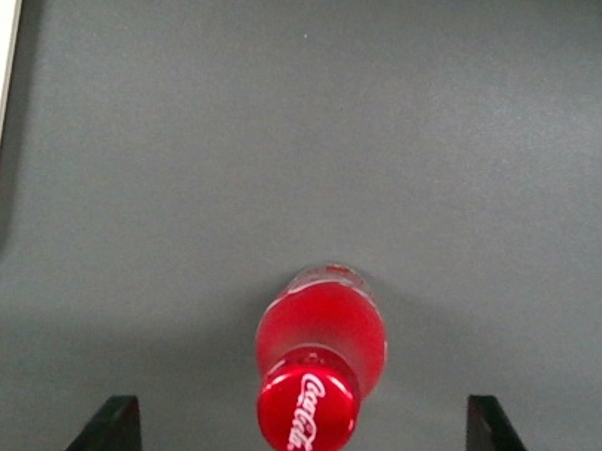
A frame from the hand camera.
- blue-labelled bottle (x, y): No blue-labelled bottle in this image
